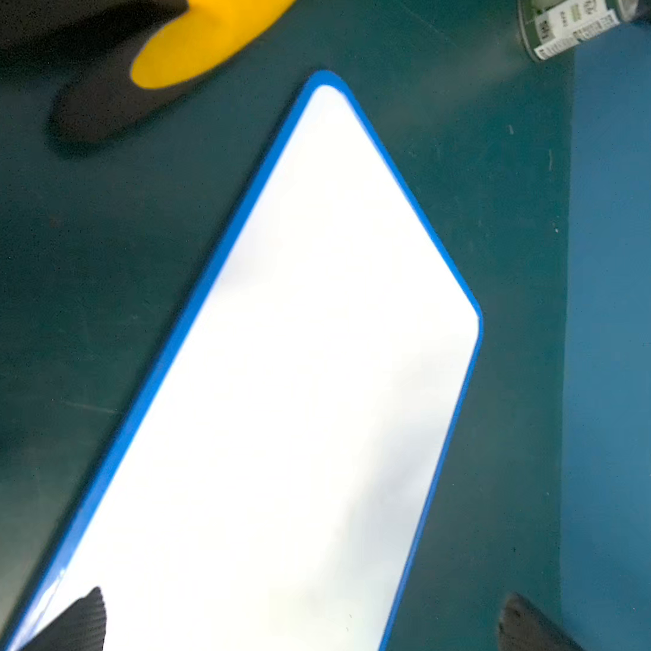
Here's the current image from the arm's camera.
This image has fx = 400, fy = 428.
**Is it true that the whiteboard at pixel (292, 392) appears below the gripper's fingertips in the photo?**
no

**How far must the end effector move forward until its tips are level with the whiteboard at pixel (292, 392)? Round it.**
10 centimeters

